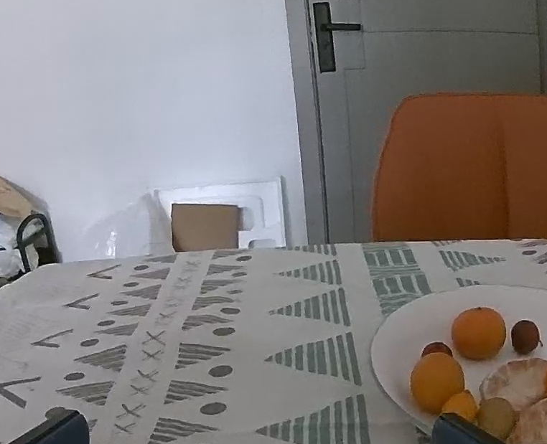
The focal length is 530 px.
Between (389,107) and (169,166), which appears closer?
(389,107)

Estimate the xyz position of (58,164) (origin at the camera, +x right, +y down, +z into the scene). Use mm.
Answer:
(-816, -235, 1934)

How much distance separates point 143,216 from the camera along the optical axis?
1782 mm

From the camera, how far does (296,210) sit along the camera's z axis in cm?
189.3

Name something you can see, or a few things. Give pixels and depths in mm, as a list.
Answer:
- large orange (477, 332): 370 mm
- patterned tabletop (241, 388): 384 mm
- orange chair (506, 165): 848 mm

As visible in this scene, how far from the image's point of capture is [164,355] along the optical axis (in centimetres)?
43.5

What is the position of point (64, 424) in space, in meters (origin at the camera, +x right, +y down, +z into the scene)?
(-0.048, 0.045, 0.109)

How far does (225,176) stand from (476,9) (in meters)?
1.049

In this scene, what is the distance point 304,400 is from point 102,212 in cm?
175.5

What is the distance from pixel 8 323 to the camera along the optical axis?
1.734 feet

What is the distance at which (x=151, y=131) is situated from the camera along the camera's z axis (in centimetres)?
186.5

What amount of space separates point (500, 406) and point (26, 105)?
78.69 inches

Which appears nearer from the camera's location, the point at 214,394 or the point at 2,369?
the point at 214,394

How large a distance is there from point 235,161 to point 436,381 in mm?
1596

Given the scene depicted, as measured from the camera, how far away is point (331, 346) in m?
0.423

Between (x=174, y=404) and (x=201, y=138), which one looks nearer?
(x=174, y=404)

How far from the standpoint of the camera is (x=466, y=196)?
2.730ft

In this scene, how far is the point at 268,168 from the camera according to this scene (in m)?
1.862
